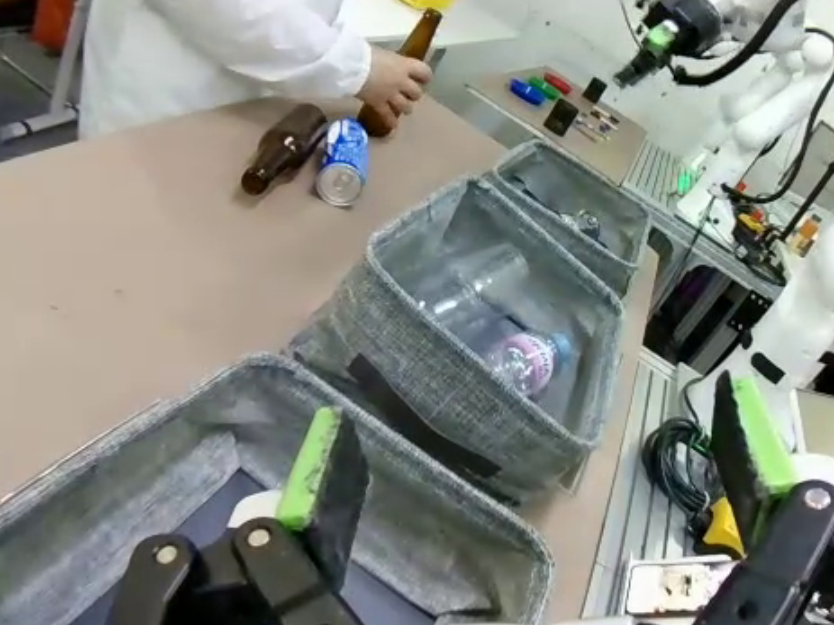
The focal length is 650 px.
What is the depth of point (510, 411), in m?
0.424
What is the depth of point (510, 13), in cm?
326.9
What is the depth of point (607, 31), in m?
3.147
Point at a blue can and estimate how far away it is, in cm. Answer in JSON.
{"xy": [344, 161], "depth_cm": 69.2}
